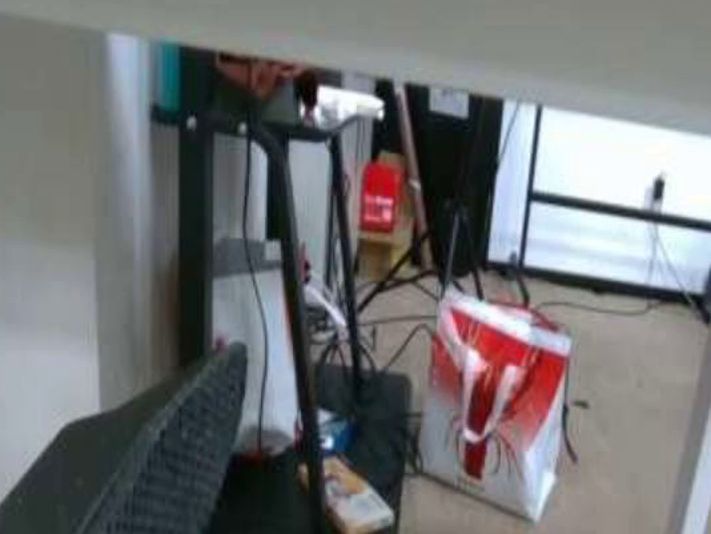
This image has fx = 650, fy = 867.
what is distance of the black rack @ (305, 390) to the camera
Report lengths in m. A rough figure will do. 1.0m
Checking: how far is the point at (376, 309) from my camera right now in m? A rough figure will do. 2.3m
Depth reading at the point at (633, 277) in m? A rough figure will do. 2.9m
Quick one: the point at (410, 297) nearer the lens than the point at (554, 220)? yes
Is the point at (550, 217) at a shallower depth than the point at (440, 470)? no
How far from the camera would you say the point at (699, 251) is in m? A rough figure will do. 2.8m
